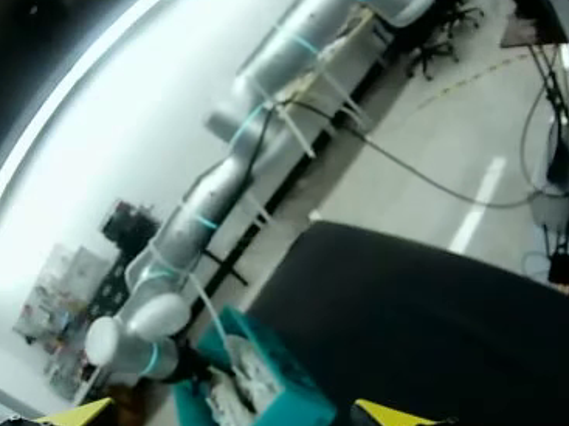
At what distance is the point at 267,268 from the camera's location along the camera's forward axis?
2.857 meters

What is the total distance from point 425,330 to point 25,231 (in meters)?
3.448

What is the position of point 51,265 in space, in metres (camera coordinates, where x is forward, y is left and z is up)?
(2.640, 2.300, -0.426)

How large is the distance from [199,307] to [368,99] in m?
3.035

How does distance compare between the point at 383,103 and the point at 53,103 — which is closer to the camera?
the point at 53,103

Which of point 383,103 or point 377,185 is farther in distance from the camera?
point 383,103

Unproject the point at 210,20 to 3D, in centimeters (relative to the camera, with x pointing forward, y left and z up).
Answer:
(303.2, 68.6, 211.2)

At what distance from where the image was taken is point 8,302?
247.2 cm

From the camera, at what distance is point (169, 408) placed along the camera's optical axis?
8.097 feet

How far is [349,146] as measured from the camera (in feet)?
10.534

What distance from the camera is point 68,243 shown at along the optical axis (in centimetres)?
270.1

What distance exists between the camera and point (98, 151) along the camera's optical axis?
2.751 m

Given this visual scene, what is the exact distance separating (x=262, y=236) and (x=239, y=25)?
2347mm

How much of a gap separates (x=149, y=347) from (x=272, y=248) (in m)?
2.505

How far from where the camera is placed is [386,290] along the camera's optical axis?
2.246 feet

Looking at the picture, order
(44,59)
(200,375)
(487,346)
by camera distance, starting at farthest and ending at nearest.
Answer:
(44,59), (200,375), (487,346)

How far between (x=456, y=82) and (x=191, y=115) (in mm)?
2493

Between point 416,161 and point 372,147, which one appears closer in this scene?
point 416,161

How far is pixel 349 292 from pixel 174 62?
303.9 cm

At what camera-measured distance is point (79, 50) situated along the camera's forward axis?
7.475 ft

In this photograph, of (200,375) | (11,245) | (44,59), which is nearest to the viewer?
(200,375)

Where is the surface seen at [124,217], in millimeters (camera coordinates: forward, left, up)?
(2599, 1366, 1)

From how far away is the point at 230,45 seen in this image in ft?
10.313
